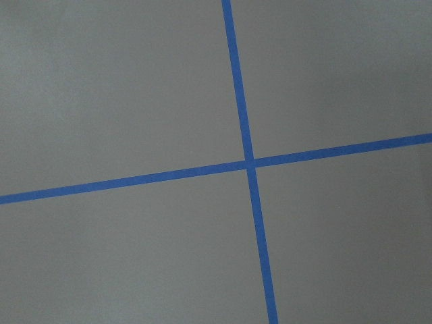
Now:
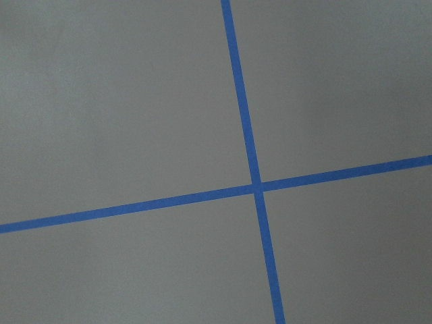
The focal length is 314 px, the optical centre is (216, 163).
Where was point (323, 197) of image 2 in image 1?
[313, 174]
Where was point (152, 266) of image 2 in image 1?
[147, 238]
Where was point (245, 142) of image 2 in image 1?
[239, 120]
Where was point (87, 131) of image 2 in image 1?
[87, 107]
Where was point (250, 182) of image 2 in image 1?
[243, 158]
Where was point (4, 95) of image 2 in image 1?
[7, 71]
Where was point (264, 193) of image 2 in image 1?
[257, 169]
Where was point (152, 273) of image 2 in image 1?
[147, 245]
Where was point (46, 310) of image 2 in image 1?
[43, 279]
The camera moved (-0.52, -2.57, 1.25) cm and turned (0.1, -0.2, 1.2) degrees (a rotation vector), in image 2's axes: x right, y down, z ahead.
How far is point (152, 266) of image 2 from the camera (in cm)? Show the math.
Match in image 1: (147, 238)
Lens distortion: small
Without the rotation = (147, 238) rotated by (-0.1, 0.2, -1.2) degrees = (150, 240)
Parallax in y = 240 − 266 = -26 px
Pixels from centre = 240 − 163 = 77 px
Depth = (focal length × move down − pixels from centre × move ahead) / parallax = (314 × (-2.57) − 77 × 1.25) / (-26) = (-806.98 − 96.25) / (-26) = -903.23 / (-26) = 34.7 cm
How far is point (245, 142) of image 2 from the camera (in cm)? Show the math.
Match in image 1: (239, 120)
Lens distortion: small
Without the rotation = (239, 120) rotated by (-0.1, 0.2, -1.2) degrees = (239, 120)
Parallax in y = 120 − 142 = -22 px
Pixels from centre = 120 − 163 = -43 px
Depth = (focal length × move down − pixels from centre × move ahead) / parallax = (314 × (-2.57) − (-43) × 1.25) / (-22) = (-806.98 − (-53.75)) / (-22) = -753.23 / (-22) = 34.2 cm
